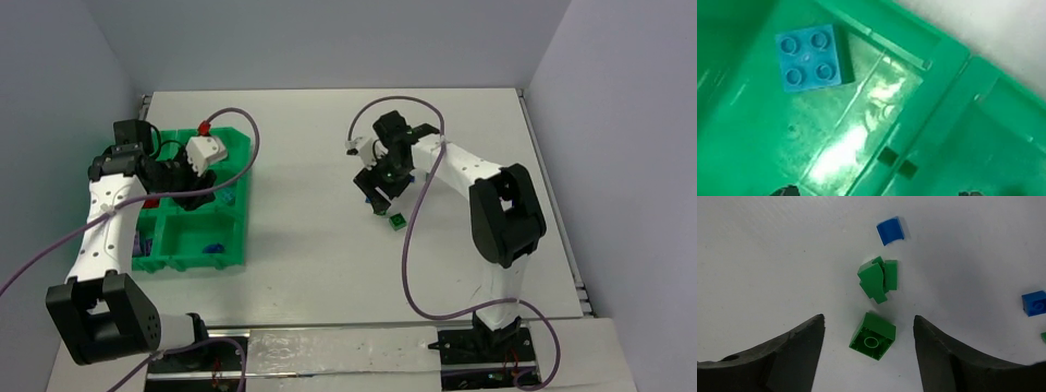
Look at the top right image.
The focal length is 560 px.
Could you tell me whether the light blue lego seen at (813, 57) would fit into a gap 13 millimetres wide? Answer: No.
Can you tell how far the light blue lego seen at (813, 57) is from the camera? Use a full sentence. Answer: The range from the camera to the light blue lego seen at (813, 57) is 286 millimetres.
